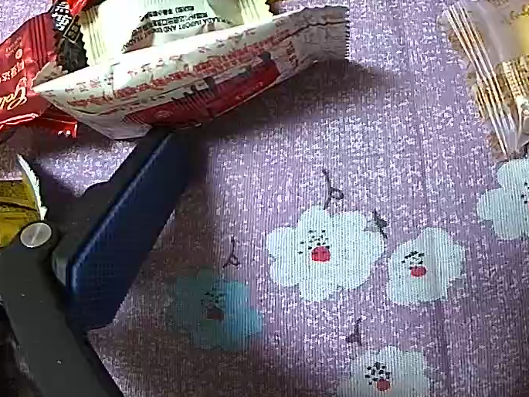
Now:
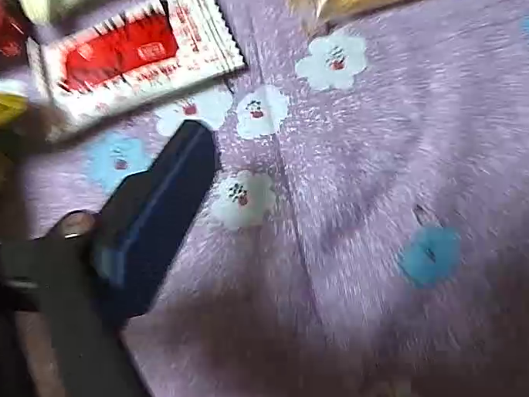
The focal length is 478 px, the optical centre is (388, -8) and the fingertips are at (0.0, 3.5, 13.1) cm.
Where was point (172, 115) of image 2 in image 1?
[294, 258]
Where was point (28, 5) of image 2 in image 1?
[95, 69]
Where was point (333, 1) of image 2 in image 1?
out of view
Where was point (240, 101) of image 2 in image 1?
[395, 250]
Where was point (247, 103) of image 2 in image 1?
[405, 253]
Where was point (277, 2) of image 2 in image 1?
[456, 101]
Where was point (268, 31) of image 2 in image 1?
[442, 145]
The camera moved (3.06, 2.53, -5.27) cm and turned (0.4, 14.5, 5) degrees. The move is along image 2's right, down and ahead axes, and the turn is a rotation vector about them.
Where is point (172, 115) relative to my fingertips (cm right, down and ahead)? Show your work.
Same point in image 1: (294, 258)
Lens distortion: too large to triangulate
Depth ≈ 14.2 cm
Right of the camera ≈ -7.1 cm
Down from the camera ≈ 4.0 cm
From the fingertips = (right, down, depth) - fingertips = (-7.1, 4.0, 14.2) - (0.0, 3.5, 13.1) = (-7.1, 0.5, 1.1) cm
Between the fingers? no
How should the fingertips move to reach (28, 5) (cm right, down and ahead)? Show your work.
Same point in image 1: (95, 69)
Lens distortion: too large to triangulate
Depth ≈ 13.9 cm
Right of the camera ≈ -13.2 cm
Down from the camera ≈ 0.5 cm
From the fingertips = (right, down, depth) - fingertips = (-13.2, 0.5, 13.9) - (0.0, 3.5, 13.1) = (-13.2, -3.0, 0.8) cm
Between the fingers? no
